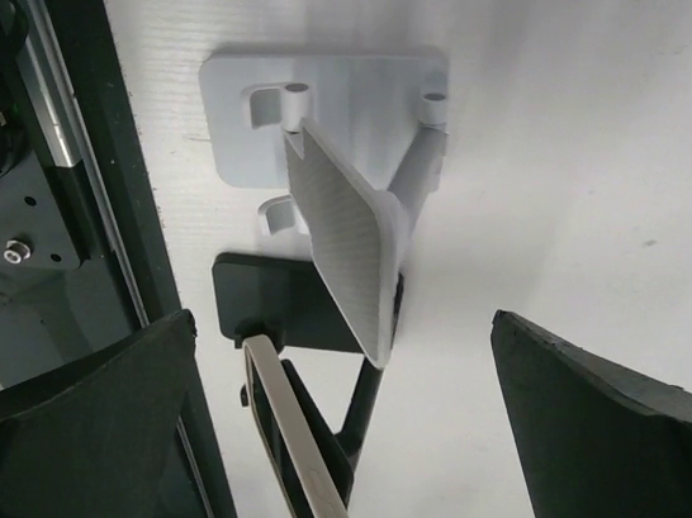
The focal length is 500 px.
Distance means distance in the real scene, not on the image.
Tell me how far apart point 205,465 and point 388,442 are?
185 mm

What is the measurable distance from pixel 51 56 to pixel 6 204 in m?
0.098

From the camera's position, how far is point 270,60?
0.221 m

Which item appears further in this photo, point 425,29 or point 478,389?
point 478,389

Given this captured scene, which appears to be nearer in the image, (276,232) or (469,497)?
(276,232)

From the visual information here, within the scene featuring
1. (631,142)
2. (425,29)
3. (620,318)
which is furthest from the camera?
(620,318)

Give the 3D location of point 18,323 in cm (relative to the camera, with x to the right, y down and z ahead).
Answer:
(-23.1, 4.6, 34.8)

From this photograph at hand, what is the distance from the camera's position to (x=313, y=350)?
1.133 feet

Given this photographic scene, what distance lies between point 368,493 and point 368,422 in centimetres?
27.1

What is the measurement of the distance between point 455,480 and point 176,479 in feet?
0.887

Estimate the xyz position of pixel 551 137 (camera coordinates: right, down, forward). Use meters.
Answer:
(0.097, -0.057, 0.233)

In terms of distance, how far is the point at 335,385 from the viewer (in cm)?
36.9

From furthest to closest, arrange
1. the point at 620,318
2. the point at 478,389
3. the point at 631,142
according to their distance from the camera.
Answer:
the point at 478,389 → the point at 620,318 → the point at 631,142

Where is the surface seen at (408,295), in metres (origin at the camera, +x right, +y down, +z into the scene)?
(0.038, 0.023, 0.305)

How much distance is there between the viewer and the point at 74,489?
0.084 meters

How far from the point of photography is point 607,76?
214 millimetres

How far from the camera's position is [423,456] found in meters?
0.424

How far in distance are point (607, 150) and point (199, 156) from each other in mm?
201

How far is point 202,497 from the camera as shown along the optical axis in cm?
51.4

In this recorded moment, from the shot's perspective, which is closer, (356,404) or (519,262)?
(356,404)

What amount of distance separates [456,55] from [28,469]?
0.679 feet

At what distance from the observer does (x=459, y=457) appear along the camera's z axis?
42.0 cm

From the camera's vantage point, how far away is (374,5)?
0.204 meters
